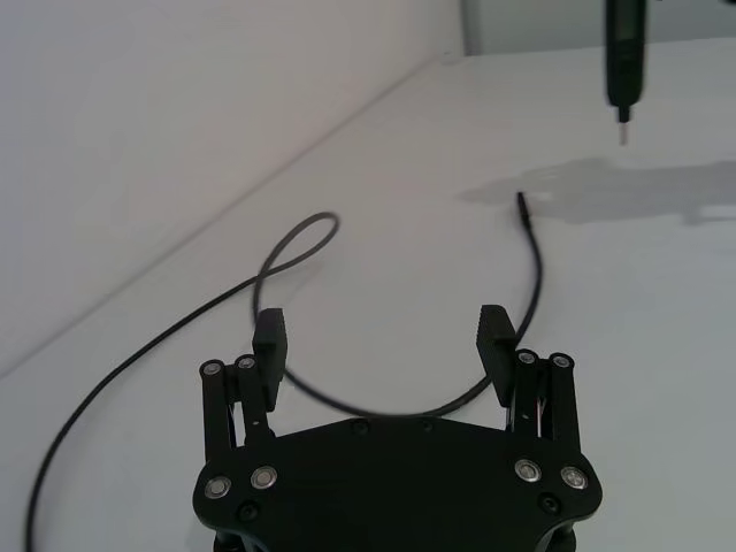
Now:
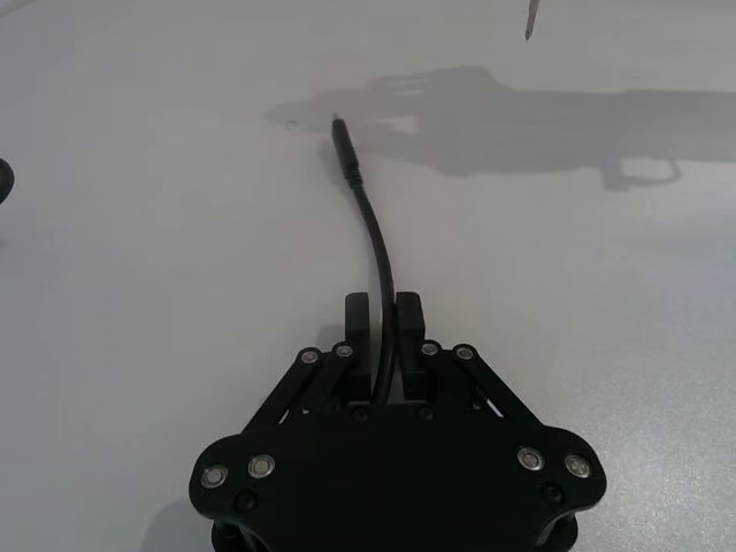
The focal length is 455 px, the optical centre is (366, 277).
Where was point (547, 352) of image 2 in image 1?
[624, 345]
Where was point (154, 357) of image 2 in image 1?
[398, 350]
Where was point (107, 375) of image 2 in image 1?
[375, 358]
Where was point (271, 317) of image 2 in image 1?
[458, 331]
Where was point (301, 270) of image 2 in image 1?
[474, 307]
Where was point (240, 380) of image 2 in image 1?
[443, 360]
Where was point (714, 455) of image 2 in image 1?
[733, 399]
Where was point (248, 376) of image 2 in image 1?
[447, 358]
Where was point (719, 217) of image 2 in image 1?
out of view
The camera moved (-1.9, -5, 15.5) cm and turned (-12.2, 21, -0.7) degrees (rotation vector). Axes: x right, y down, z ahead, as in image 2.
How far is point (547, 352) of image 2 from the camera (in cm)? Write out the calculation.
In image 1: (624, 345)
Lens distortion: small
Without the rotation = (624, 345) rotated by (12.2, -21, 0.7) degrees = (433, 246)
Disparity in x = 433 - 547 = -114 px
Pixels from centre = 433 - 366 = 67 px
Depth = (focal length * move right - pixels from centre * move ahead) / disparity = (455 * (-1.9) - 67 * 15.5) / (-114) = (-864.5 - 1038.5) / (-114) = -1903 / (-114) = 16.7 cm
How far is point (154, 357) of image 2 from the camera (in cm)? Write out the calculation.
In image 1: (398, 350)
Lens distortion: small
Without the rotation = (398, 350) rotated by (12.2, -21, 0.7) degrees = (227, 252)
Disparity in y = 252 - 357 = -105 px
Pixels from centre = 252 - 277 = -25 px
Depth = (focal length * move down - pixels from centre * move ahead) / disparity = (455 * (-5) - (-25) * 15.5) / (-105) = (-2275 - (-387.5)) / (-105) = -1887.5 / (-105) = 18.0 cm
